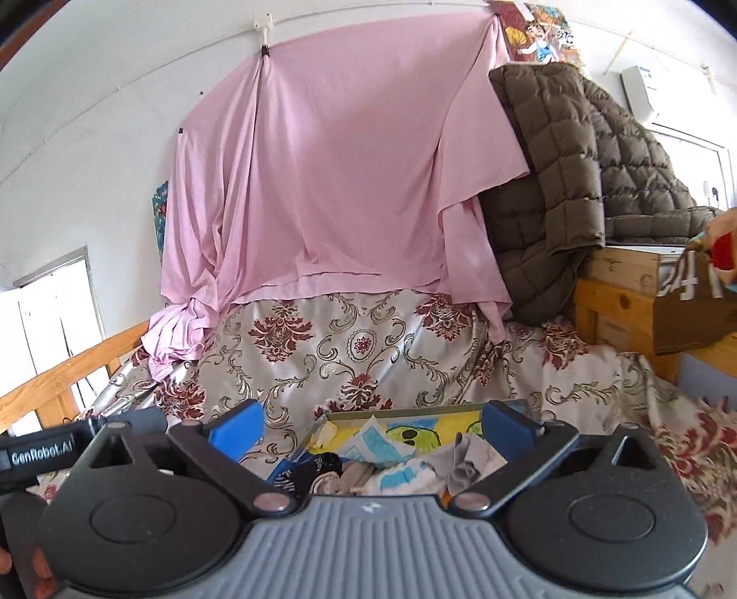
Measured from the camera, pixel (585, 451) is 3 inches away.
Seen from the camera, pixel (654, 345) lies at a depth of 15 inches.
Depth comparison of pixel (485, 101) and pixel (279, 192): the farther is pixel (279, 192).
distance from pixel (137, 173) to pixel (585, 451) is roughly 64 inches
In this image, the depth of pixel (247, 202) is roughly 41 inches.
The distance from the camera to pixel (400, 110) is 39 inches.
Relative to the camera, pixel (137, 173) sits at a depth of 44 inches.
